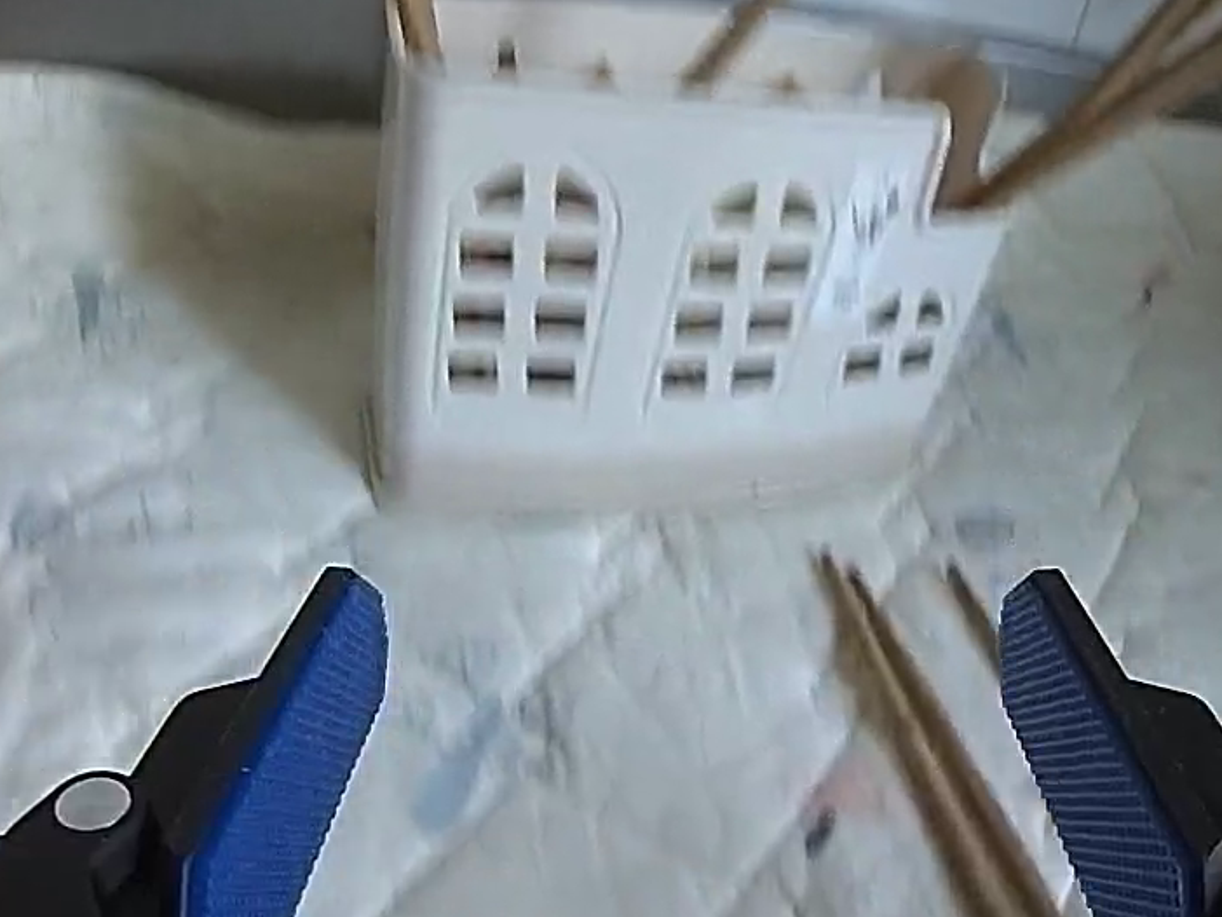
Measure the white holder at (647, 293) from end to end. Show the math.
Physical span ≈ 15.6 cm
Edge pixels: (676, 506), (701, 6)
Apparent span = √((701 − 676)² + (506 − 6)²) = 501 px
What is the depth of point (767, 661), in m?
0.295
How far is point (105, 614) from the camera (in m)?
0.253
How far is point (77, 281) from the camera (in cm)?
36.5
